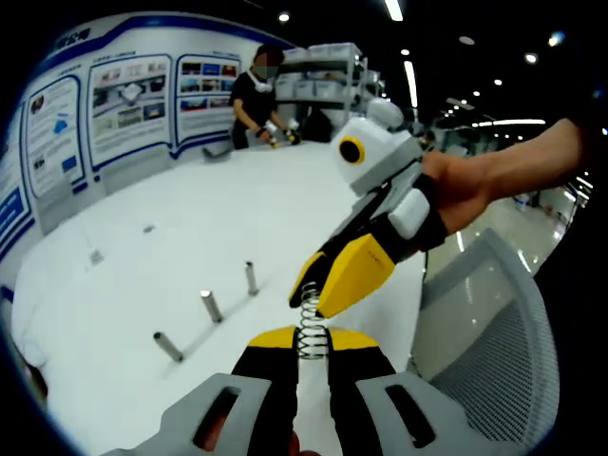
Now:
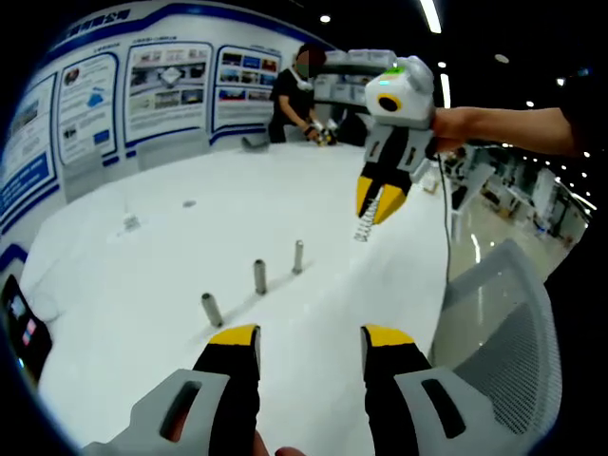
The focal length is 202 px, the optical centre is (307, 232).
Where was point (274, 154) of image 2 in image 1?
[235, 163]
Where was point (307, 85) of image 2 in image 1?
[266, 87]
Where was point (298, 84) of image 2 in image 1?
[256, 86]
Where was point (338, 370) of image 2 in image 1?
[302, 399]
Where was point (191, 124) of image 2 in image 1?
[155, 140]
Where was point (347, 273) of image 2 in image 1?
hidden
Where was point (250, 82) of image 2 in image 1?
[211, 89]
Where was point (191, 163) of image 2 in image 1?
[153, 183]
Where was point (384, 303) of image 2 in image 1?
[349, 319]
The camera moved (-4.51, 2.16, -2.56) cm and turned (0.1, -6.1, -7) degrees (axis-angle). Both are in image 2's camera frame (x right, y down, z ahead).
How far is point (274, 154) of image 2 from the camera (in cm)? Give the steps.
Same point in image 1: (235, 163)
Lens distortion: too large to triangulate
Depth by eye ≈ 102.1 cm
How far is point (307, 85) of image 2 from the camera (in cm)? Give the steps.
Same point in image 1: (266, 87)
Lens distortion: too large to triangulate
Depth by eye ≈ 121.8 cm
